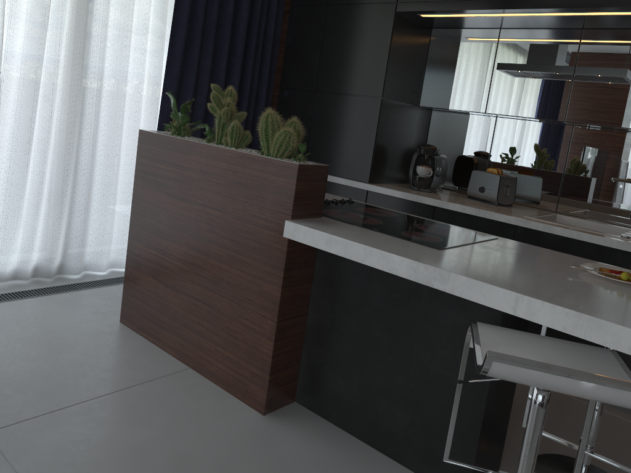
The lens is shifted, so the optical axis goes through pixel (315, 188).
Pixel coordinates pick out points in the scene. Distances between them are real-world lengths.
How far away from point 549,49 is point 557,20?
26 cm

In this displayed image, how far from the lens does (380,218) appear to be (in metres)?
2.25

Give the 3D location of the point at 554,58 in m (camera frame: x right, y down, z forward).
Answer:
(1.44, -0.78, 3.28)

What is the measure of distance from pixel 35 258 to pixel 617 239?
3098 millimetres

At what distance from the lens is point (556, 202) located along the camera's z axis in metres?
3.46

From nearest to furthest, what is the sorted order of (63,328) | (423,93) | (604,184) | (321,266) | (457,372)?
(457,372) < (321,266) < (63,328) < (604,184) < (423,93)

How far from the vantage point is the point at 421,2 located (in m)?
3.32

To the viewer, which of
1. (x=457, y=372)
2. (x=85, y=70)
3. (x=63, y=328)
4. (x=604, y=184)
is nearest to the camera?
(x=457, y=372)

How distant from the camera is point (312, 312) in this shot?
6.98 feet

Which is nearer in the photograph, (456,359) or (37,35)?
(456,359)

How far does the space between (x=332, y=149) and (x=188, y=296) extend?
1732 millimetres

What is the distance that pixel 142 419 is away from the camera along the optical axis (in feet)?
6.32

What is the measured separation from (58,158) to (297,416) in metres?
1.99

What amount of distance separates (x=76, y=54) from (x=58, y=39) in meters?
0.12

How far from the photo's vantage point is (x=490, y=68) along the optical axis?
353cm

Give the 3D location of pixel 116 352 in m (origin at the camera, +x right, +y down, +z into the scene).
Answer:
(-0.87, 0.72, 2.39)

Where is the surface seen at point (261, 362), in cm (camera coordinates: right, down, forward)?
(-20, 66, 206)

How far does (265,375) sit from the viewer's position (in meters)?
2.05

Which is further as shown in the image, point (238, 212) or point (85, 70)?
point (85, 70)

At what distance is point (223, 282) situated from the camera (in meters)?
2.20

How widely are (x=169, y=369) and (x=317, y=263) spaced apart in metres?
0.81

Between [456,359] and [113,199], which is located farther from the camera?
[113,199]

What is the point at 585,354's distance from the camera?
138 centimetres
